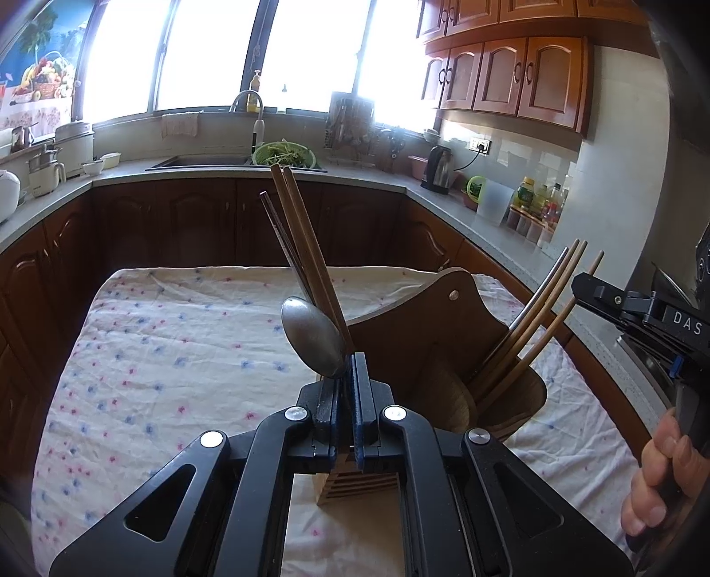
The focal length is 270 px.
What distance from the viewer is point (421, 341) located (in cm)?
16.1

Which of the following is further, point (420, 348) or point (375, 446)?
point (420, 348)

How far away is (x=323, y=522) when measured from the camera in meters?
0.16

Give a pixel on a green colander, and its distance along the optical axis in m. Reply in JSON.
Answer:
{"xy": [284, 156], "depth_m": 1.173}

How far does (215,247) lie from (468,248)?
0.98 metres

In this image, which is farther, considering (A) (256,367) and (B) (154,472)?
(A) (256,367)

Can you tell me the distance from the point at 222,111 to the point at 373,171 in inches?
36.88

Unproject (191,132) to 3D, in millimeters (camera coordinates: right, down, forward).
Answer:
(-841, -888, 1173)

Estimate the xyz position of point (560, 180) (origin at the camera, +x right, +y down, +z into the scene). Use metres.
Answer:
(0.933, -0.471, 0.818)

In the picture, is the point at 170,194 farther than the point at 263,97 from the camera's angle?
No

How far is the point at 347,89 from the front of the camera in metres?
1.40

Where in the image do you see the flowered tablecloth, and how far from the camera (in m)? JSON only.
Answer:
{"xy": [178, 355], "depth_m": 0.270}

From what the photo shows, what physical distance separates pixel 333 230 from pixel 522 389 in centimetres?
108.7

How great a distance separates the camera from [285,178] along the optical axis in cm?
11.9

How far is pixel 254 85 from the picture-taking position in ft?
3.75

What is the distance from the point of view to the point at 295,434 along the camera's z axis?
0.07 m

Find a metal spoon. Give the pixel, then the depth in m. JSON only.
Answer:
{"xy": [313, 337], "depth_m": 0.099}

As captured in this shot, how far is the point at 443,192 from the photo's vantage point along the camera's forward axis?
3.951 ft

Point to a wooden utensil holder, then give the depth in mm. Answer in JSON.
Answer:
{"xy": [426, 337], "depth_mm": 161}

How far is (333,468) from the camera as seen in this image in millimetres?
69

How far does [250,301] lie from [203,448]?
1.069ft
